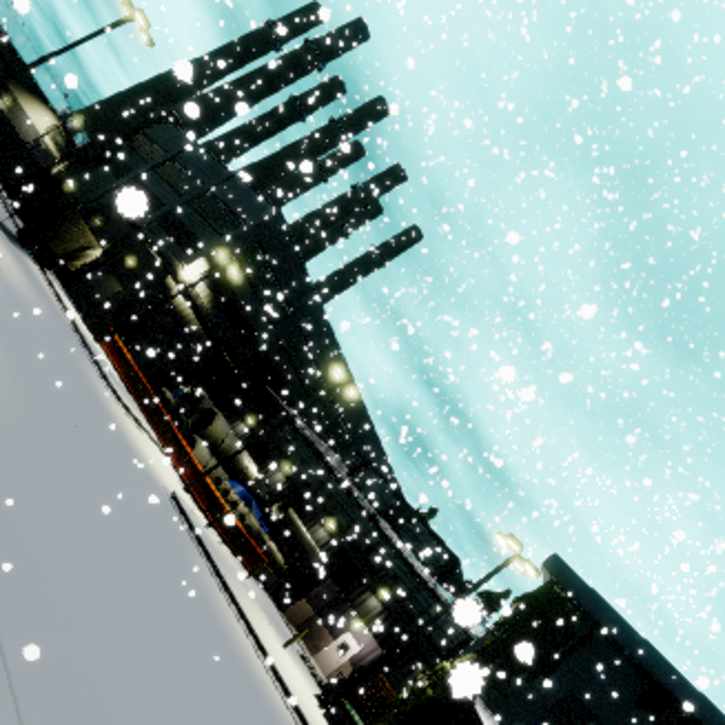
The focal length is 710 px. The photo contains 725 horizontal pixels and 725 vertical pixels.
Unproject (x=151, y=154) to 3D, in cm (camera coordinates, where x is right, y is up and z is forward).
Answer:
(-1758, 1712, 6441)

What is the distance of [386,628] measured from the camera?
3692cm

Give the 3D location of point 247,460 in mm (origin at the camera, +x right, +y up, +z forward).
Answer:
(-7060, -6325, 44407)

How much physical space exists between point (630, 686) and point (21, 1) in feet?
81.1

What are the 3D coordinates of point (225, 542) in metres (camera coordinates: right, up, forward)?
(-6.78, -9.13, 35.15)

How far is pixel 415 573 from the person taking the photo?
38.8m

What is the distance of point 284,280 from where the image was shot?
178ft

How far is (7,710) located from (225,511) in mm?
28380

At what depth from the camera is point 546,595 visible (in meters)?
25.7

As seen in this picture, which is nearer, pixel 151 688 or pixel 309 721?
pixel 151 688

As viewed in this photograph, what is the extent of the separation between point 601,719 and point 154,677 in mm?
17784

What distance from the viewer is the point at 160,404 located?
4141 cm

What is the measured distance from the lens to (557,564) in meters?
25.9

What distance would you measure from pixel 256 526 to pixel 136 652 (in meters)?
27.5

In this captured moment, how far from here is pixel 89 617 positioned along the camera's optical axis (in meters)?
10.4

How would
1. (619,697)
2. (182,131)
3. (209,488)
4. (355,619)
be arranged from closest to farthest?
(619,697) < (209,488) < (355,619) < (182,131)

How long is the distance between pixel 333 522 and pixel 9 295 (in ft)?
76.7

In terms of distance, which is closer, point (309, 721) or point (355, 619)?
point (309, 721)

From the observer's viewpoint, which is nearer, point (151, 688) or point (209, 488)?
point (151, 688)

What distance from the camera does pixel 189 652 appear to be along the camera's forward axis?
14.4 meters

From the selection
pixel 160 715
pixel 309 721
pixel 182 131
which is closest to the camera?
pixel 160 715

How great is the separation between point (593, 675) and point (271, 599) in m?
21.7

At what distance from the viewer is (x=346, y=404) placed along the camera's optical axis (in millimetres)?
63792
